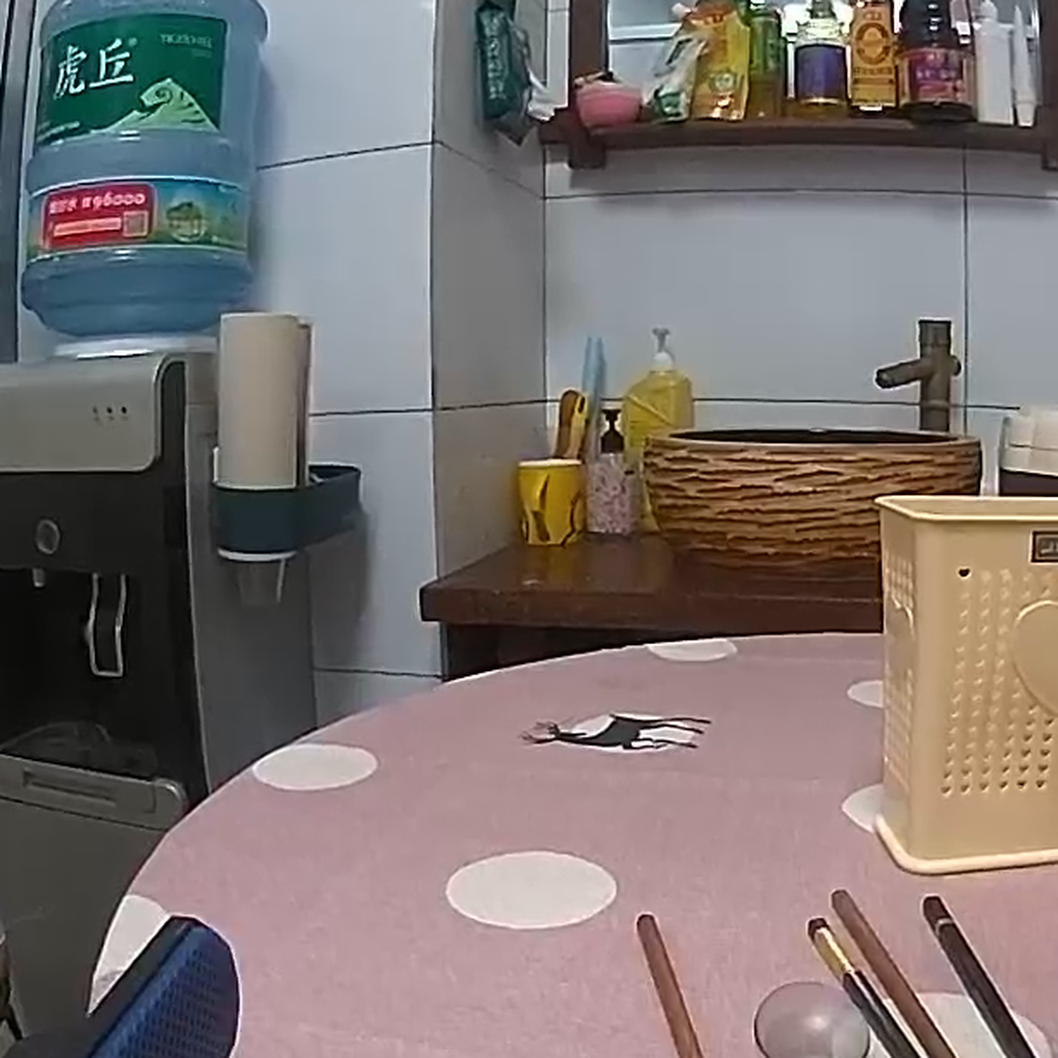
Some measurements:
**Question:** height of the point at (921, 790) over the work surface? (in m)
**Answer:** ~0.038 m

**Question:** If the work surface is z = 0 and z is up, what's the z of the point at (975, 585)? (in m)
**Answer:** ~0.127 m

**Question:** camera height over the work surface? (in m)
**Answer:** ~0.205 m

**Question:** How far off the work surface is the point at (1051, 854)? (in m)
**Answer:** ~0.000 m

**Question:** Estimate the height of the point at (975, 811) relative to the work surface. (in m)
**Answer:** ~0.027 m

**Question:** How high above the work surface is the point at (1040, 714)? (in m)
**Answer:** ~0.070 m

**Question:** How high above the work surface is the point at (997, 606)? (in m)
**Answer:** ~0.118 m

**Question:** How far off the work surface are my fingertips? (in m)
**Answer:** ~0.143 m

